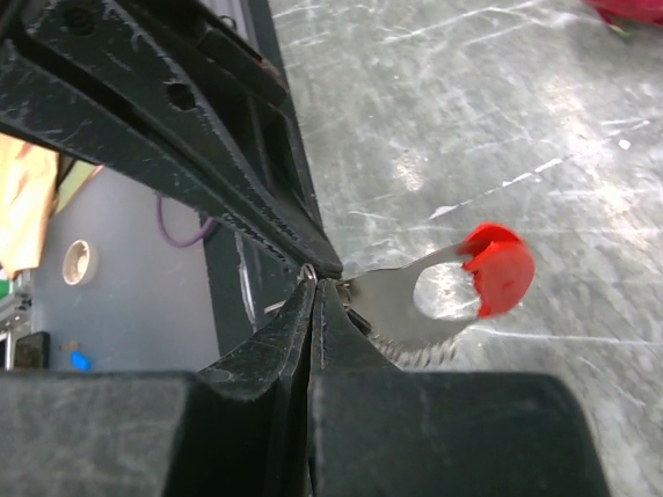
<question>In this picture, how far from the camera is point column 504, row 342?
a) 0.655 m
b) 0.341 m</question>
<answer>b</answer>
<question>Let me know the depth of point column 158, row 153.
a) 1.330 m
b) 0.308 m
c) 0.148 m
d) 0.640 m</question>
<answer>c</answer>
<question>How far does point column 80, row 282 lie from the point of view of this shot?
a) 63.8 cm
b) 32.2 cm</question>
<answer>a</answer>
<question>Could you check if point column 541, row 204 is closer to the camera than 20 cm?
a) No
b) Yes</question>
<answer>a</answer>
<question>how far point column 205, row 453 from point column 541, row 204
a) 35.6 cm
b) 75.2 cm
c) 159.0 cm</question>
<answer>a</answer>
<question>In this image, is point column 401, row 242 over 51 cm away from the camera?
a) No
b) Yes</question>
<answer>a</answer>
